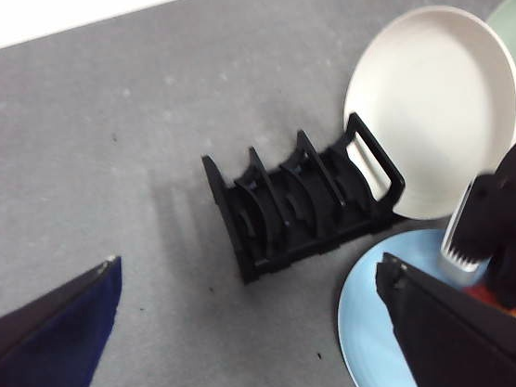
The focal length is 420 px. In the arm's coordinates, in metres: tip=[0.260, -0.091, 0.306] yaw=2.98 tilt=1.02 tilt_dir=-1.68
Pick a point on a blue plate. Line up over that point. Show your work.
Blue plate: pixel (377, 366)
Where the gripper would land: below the image
Error right in the image: about 0.084 m
Error up in the image: about 0.044 m
Image right, in the arm's axes = (cos(yaw), sin(yaw)) = (cos(2.98), sin(2.98)) = (-0.987, 0.161)
Image up, in the arm's axes = (-sin(yaw), cos(yaw)) = (-0.161, -0.987)
Move = error right * image right + error up * image up = 0.084 * (-0.987, 0.161) + 0.044 * (-0.161, -0.987) = (-0.090, -0.030) m
New position = tip + move = (0.260, -0.091) + (-0.090, -0.030) = (0.170, -0.121) m
Distance to move = sqrt((-0.090)^2 + (-0.030)^2) = 0.095 m
Lined up before moving (within 0.02 m)? 0.095 >= 0.02, so no
